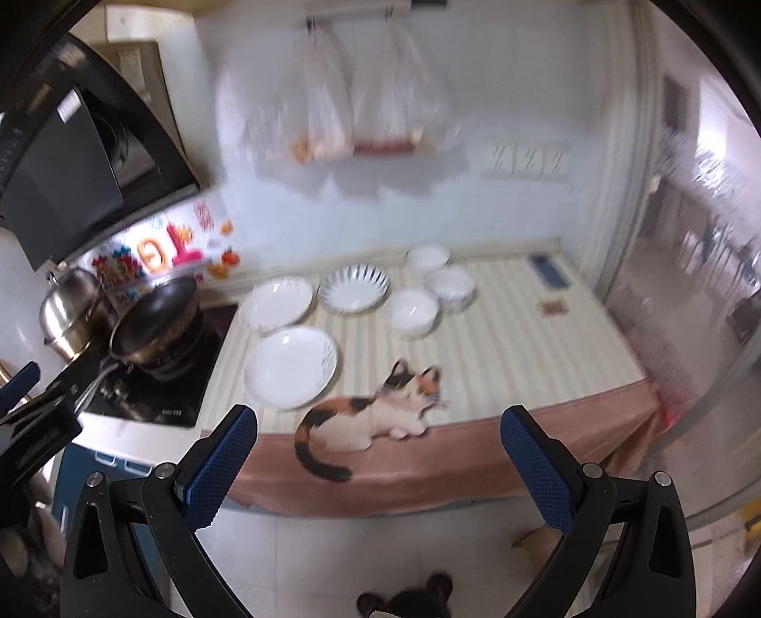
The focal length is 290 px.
> the depth at the wok seen at (154, 321)? Answer in m.
0.635 m
> 0.3 m: is the blue-striped plate seen at (354, 289) wider than that?
no
> what depth is the blue-striped plate seen at (354, 289) at
Answer in m.
0.744 m
> Can you measure the blue-striped plate seen at (354, 289) to the wok seen at (154, 321)? Answer in m.
0.570 m
